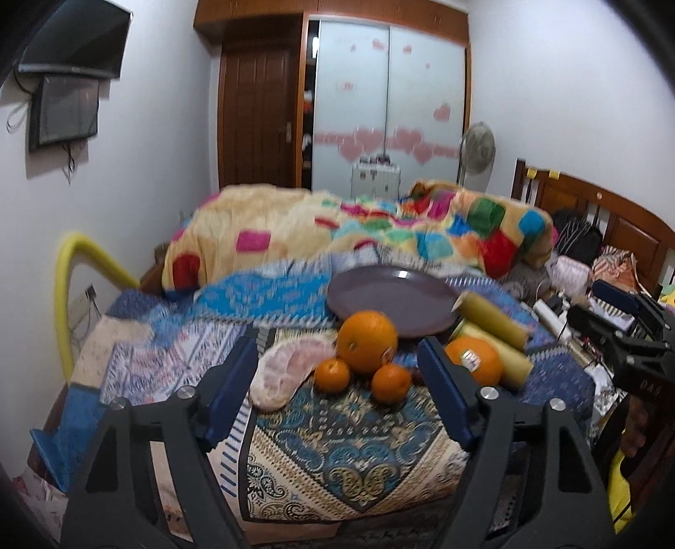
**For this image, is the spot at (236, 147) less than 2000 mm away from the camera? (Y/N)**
N.

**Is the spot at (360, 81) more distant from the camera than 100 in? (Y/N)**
N.

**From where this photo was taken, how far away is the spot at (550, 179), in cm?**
112.6 cm.

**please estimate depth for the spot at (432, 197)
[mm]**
1100 mm.

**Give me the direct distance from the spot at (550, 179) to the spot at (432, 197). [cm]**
91.4 cm.

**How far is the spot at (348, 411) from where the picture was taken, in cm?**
20.9 cm.

